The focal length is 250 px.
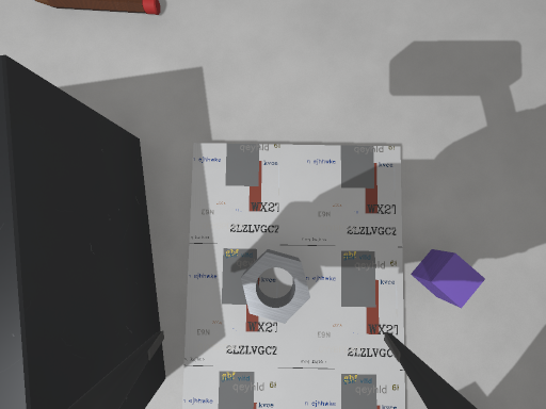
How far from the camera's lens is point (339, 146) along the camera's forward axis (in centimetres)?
18.3

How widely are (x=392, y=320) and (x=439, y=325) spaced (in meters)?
0.041

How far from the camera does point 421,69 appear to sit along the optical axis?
0.198 meters

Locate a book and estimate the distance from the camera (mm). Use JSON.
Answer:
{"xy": [341, 264], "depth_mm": 176}

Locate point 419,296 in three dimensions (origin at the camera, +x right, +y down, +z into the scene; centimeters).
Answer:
(10.7, 6.7, 18.5)

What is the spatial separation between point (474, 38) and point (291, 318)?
0.256 meters

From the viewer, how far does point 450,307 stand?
0.185 m

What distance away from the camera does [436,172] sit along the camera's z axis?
19.2cm

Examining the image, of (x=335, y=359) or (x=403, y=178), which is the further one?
(x=403, y=178)

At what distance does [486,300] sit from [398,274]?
73 millimetres

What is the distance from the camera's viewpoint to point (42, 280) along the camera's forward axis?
99mm

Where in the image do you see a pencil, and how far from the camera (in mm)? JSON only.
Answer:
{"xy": [108, 5], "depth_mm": 195}

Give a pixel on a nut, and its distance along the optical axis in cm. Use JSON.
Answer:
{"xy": [270, 304], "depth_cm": 16.1}

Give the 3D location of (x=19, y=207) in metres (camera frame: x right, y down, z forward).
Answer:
(-0.094, 0.001, 0.094)

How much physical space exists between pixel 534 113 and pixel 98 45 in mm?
344

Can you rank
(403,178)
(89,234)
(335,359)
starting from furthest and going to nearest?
(403,178) → (335,359) → (89,234)

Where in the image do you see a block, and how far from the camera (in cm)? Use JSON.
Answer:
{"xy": [448, 277], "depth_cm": 16.2}

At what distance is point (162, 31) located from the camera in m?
0.201

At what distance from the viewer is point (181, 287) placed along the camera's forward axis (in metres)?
0.186

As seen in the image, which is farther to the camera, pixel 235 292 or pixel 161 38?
pixel 161 38

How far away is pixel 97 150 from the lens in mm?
143
